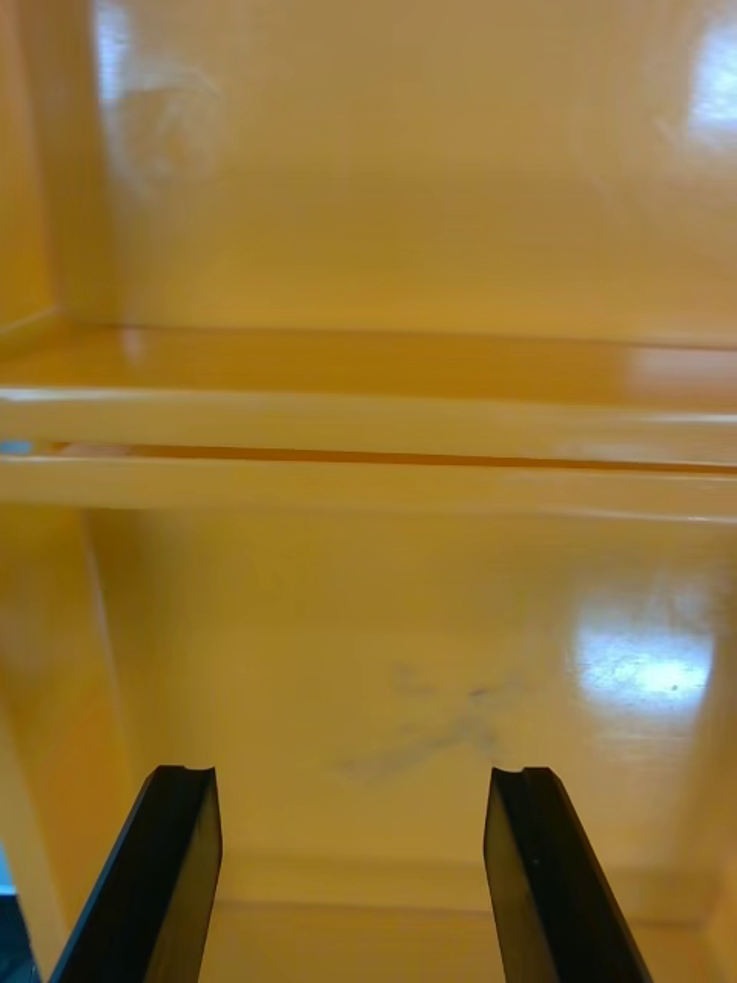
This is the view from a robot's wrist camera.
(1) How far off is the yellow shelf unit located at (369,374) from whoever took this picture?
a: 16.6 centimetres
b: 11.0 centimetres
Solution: a
